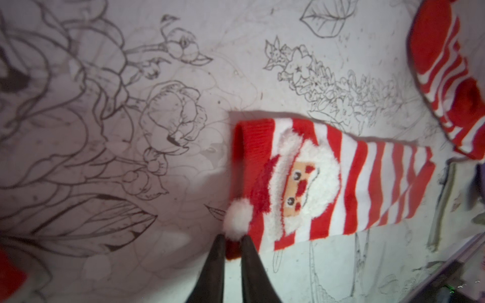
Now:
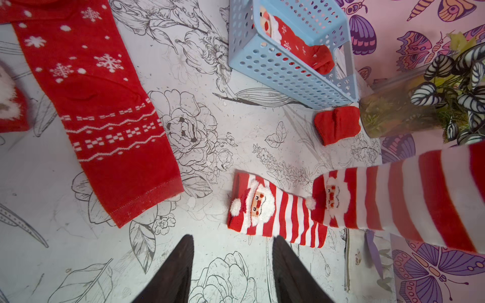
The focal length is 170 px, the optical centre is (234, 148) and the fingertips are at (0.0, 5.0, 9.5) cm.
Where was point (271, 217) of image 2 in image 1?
[330, 205]
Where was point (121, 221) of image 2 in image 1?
out of view
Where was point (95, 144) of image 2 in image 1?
out of view
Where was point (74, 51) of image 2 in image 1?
out of view
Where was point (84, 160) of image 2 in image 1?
out of view
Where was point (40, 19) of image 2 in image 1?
out of view
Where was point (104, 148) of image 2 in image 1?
out of view
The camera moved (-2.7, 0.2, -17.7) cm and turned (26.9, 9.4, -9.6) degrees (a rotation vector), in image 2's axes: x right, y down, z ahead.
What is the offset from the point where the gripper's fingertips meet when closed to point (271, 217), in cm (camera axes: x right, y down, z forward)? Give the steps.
In image 1: (330, 205)
Lens distortion: small
With the camera's turn undone = (330, 205) rotated by (-26.9, -9.4, 9.6) degrees = (301, 329)
Disparity in y = 329 - 217 = 112 px
Pixels from centre = 329 - 148 = 181 px
Depth = (focal length * move down - pixels from centre * move ahead) / disparity = (170 * 0.2 - 181 * (-17.7)) / 112 = (34 - (-3203.7)) / 112 = 3237.7 / 112 = 28.9 cm
Right of the camera ≈ 6.4 cm
Down from the camera ≈ 11.0 cm
From the fingertips = (right, down, depth) - fingertips = (6.4, 11.0, 28.9) - (0.0, 5.0, 9.5) = (6.4, 6.0, 19.4) cm
Between the fingers? no
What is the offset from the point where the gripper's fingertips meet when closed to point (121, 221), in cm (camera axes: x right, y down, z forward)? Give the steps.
In image 1: out of view, so can't triangulate
Depth ≈ 16.2 cm
Right of the camera ≈ -10.7 cm
Down from the camera ≈ 6.5 cm
From the fingertips = (right, down, depth) - fingertips = (-10.7, 6.5, 16.2) - (0.0, 5.0, 9.5) = (-10.7, 1.5, 6.7) cm
Between the fingers? no
